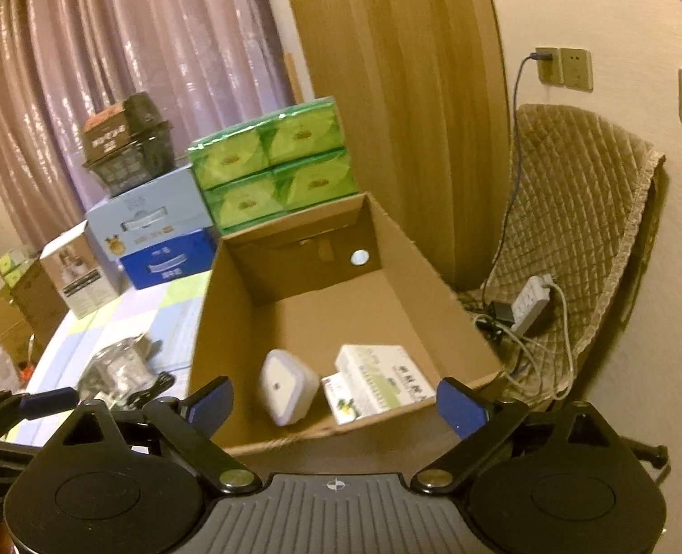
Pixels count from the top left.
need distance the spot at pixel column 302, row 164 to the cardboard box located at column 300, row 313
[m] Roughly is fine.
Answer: About 0.25 meters, straight-line.
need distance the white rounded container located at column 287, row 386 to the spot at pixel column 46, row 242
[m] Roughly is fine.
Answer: About 2.13 meters, straight-line.
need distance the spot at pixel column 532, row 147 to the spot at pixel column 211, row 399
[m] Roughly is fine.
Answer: About 0.80 meters, straight-line.
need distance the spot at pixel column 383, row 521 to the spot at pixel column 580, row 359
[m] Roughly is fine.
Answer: About 0.74 meters, straight-line.
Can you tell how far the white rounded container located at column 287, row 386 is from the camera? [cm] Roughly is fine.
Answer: Somewhere near 31 centimeters.
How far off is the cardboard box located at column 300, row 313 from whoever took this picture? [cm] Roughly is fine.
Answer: The cardboard box located at column 300, row 313 sits about 48 centimeters away.
